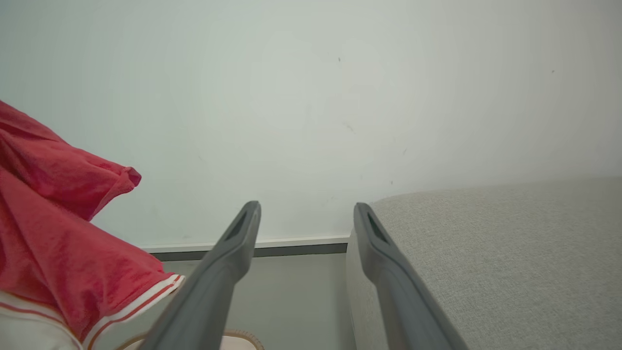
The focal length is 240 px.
- Judging by depth only, is pixel x=291, y=236 nearer to the viewer than pixel x=471, y=330?
- No.
- Range to pixel x=118, y=287?
- 8.4 inches.
- Pixel x=457, y=53 is less than 50 inches from camera, true?
- Yes.
